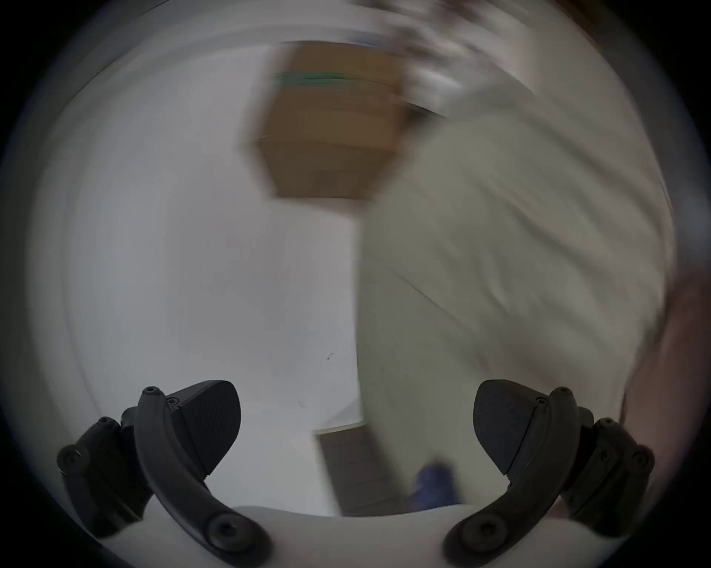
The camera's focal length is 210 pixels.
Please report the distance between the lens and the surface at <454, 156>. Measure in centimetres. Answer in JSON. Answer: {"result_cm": 31.2}
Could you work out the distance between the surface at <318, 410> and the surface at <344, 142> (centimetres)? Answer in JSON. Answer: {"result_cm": 142.3}
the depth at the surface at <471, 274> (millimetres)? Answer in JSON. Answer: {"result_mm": 315}
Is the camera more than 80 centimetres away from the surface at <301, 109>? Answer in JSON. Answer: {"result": false}
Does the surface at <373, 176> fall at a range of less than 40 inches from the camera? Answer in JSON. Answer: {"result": true}
